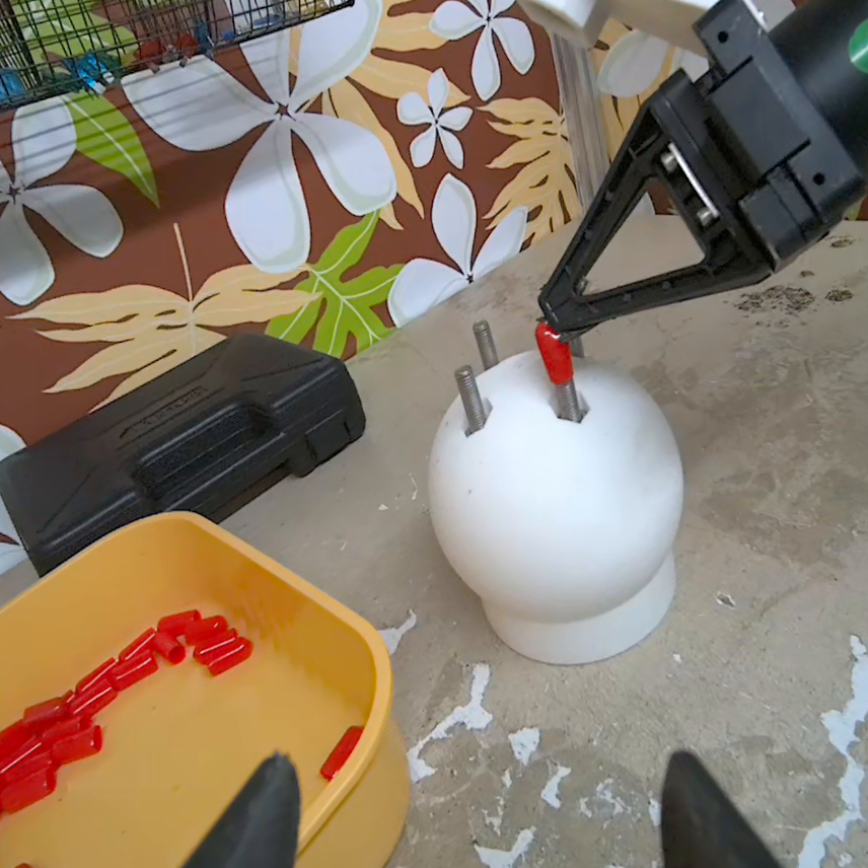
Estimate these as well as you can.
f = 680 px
Locate a protruding screw with one point. Answer: x=569, y=401
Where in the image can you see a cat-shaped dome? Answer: Can't see any cat-shaped dome.
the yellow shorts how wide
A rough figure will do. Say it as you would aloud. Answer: Yellow shorts not found.
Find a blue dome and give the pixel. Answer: No blue dome visible.
Confirm or deny: the white dome is wider than 8.4 centimetres. Answer: Yes.
